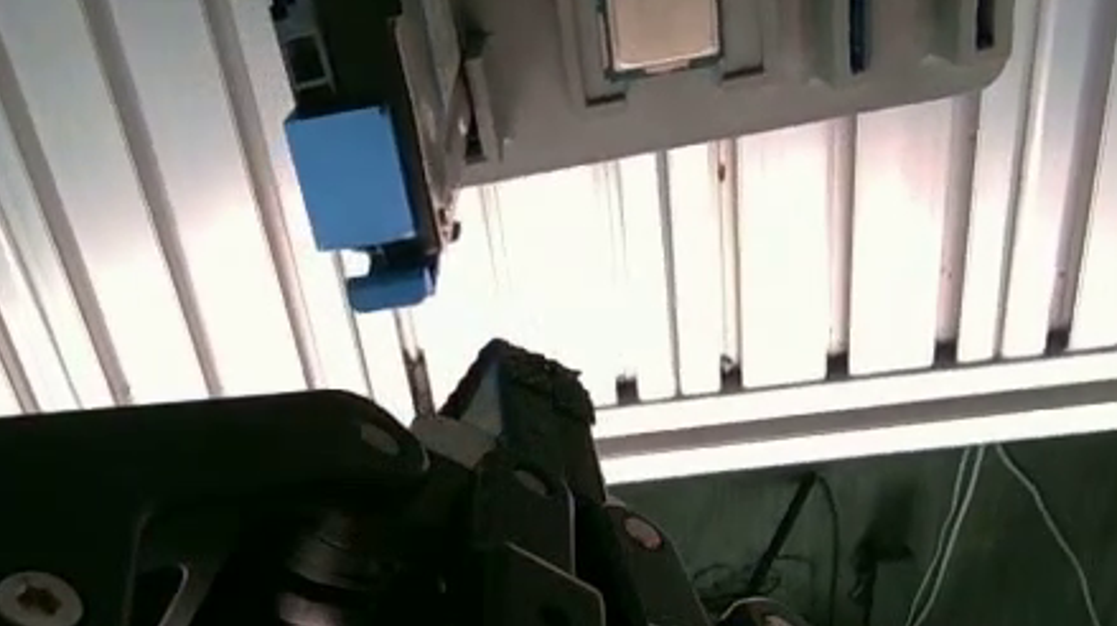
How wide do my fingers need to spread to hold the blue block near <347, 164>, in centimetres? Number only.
2.0
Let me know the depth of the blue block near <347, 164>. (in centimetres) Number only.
19.3
